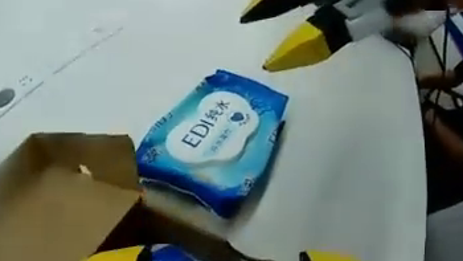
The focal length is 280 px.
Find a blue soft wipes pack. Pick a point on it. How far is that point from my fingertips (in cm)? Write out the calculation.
Where the fingertips would meet: pixel (220, 229), depth ≈ 12.4 cm
Blue soft wipes pack: pixel (208, 149), depth ≈ 26.0 cm
Ahead = object depth - fingertip depth = 26.0 - 12.4 = 13.6 cm
Right of the fingertips ≈ -1.4 cm
Down from the fingertips ≈ -2.5 cm
Straight-line distance = √(ahead² + right² + down²) = √(13.6² + (-1.4)² + (-2.5)²) = 13.9 cm
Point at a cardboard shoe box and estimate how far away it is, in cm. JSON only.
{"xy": [61, 202], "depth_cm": 18.9}
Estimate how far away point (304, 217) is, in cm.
26.9
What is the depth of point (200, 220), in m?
0.252
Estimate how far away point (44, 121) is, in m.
0.298
